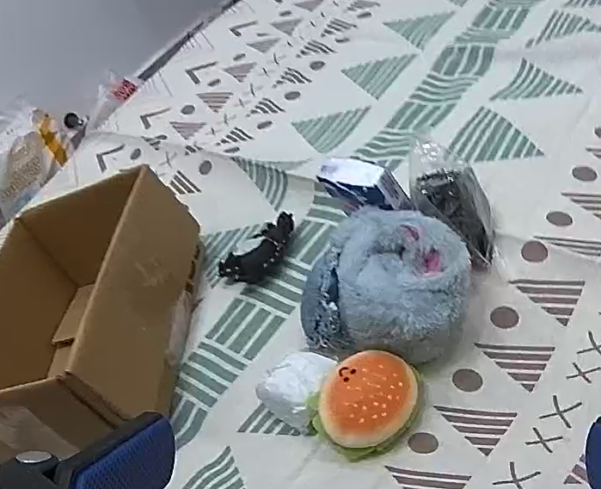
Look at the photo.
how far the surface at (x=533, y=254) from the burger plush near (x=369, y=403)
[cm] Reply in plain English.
The straight-line distance between the surface at (x=533, y=254) and the burger plush near (x=369, y=403) is 14.0 cm.

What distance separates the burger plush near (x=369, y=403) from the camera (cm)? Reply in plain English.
Seen from the camera, the burger plush near (x=369, y=403) lies at a depth of 33.1 cm.

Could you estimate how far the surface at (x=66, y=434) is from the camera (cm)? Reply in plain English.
Seen from the camera, the surface at (x=66, y=434) lies at a depth of 37.4 cm.

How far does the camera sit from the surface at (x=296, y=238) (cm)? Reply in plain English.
The z-distance from the camera to the surface at (x=296, y=238) is 48.7 cm.

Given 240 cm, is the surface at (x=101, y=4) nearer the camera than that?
yep

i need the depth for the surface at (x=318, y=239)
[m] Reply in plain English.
The surface at (x=318, y=239) appears at a camera distance of 0.474 m.

